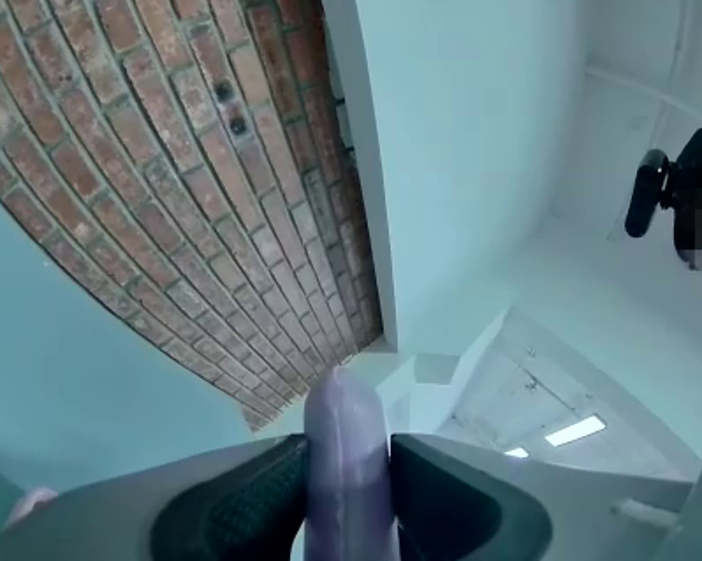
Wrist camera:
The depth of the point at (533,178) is 120 centimetres.
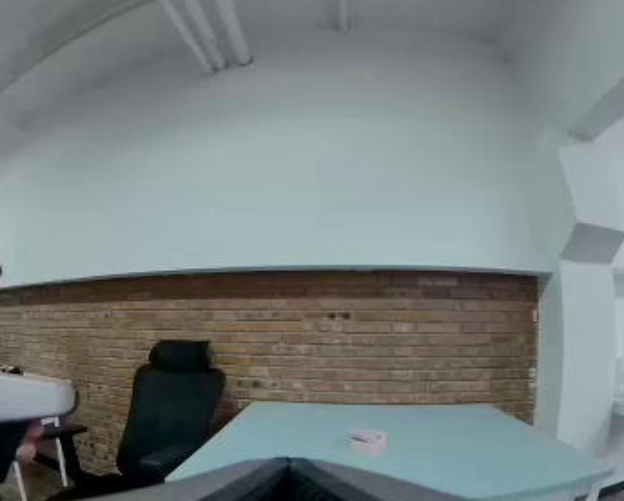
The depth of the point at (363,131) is 144 centimetres.
